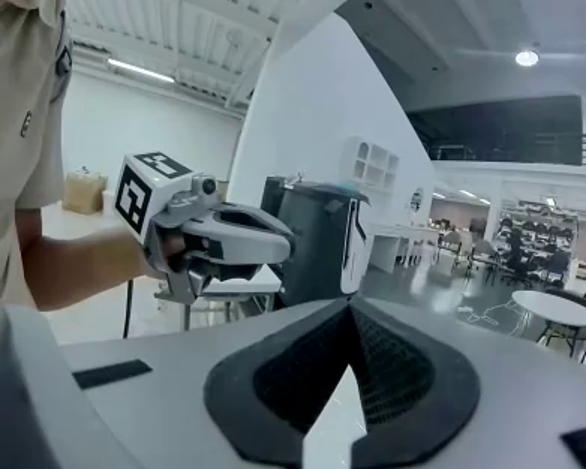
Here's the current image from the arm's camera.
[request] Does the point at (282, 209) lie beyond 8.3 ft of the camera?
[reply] no
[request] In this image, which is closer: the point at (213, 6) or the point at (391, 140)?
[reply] point at (213, 6)
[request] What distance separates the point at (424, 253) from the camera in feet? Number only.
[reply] 16
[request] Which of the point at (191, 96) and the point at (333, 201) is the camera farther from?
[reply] point at (191, 96)
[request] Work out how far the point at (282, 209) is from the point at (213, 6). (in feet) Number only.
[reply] 7
